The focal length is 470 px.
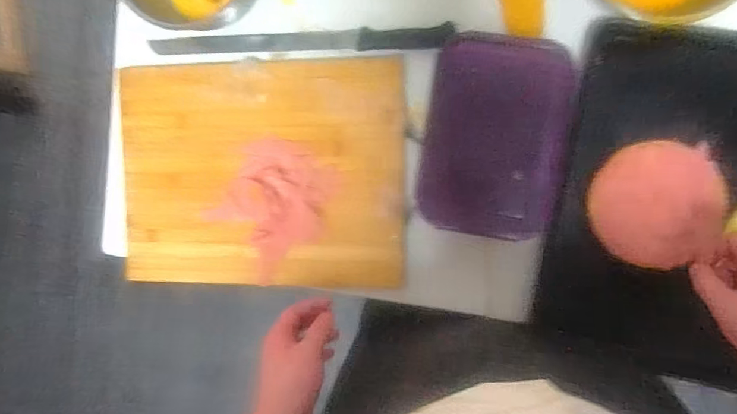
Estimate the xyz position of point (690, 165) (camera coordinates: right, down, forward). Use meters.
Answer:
(0.372, -0.048, 0.530)

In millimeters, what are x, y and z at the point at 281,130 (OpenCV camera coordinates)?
(-115, -102, 631)

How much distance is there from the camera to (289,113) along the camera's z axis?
626mm

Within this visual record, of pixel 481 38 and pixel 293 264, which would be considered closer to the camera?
pixel 481 38

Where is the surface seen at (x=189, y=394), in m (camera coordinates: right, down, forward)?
(-0.765, 0.801, 2.040)

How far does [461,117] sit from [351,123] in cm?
15.7

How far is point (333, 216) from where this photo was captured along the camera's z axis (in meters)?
0.632

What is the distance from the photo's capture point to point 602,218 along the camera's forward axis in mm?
556

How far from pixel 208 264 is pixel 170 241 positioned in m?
0.063

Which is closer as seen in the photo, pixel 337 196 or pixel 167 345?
pixel 337 196

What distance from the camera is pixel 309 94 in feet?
2.018

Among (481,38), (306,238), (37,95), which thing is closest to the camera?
(481,38)

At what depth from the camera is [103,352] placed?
6.025ft

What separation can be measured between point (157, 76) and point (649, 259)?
67.2cm

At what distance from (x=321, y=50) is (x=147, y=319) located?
1580mm

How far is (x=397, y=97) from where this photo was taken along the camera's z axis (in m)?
0.609

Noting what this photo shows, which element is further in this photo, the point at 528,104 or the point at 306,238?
the point at 306,238

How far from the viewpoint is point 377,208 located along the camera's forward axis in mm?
625

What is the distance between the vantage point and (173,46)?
2.223 ft

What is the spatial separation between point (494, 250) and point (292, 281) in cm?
27.7

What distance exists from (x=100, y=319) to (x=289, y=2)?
1.666m

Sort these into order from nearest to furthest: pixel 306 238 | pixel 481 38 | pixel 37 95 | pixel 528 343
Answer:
pixel 481 38
pixel 528 343
pixel 306 238
pixel 37 95

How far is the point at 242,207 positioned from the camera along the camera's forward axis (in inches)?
25.59
